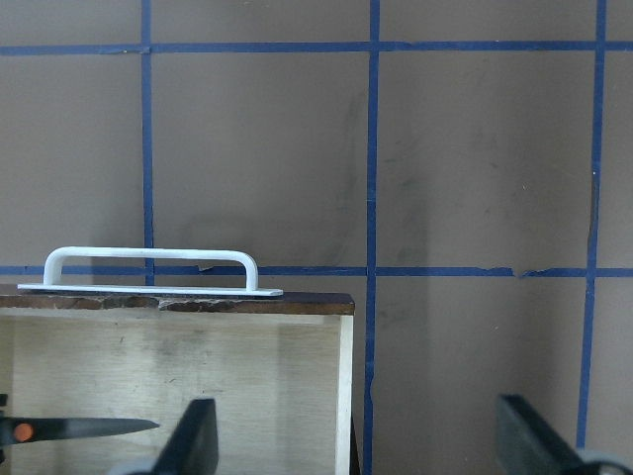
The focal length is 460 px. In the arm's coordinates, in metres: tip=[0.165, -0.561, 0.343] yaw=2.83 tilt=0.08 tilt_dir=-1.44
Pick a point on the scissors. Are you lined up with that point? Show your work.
Scissors: pixel (16, 429)
Going straight down, the gripper lands at: (343, 314)
Error right in the image ≈ -0.199 m
Error up in the image ≈ -0.058 m
Image right, in the arm's axes = (cos(yaw), sin(yaw)) = (cos(2.83), sin(2.83)) = (-0.952, 0.307)
Image up, in the arm's axes = (-sin(yaw), cos(yaw)) = (-0.307, -0.952)
Move = error right × image right + error up × image up = -0.199 × (-0.952, 0.307) + (-0.058) × (-0.307, -0.952) = (0.207, -0.006) m
Goal = tip + move = (0.165, -0.561) + (0.207, -0.006) = (0.372, -0.567) m
Distance to move = √(0.207² + (-0.006)²) = 0.207 m
Lined up (within 0.02 m)? 0.207 ≥ 0.02, so no
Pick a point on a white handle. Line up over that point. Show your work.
White handle: pixel (53, 264)
Going straight down, the gripper lands at: (343, 314)
Error right in the image ≈ -0.226 m
Error up in the image ≈ 0.034 m
Image right, in the arm's axes = (cos(yaw), sin(yaw)) = (cos(2.83), sin(2.83)) = (-0.952, 0.307)
Image up, in the arm's axes = (-sin(yaw), cos(yaw)) = (-0.307, -0.952)
Move = error right × image right + error up × image up = -0.226 × (-0.952, 0.307) + 0.034 × (-0.307, -0.952) = (0.205, -0.102) m
Goal = tip + move = (0.165, -0.561) + (0.205, -0.102) = (0.370, -0.663) m
Distance to move = √(0.205² + (-0.102)²) = 0.229 m
Already lined up (within 0.02 m)? 0.229 ≥ 0.02, so no
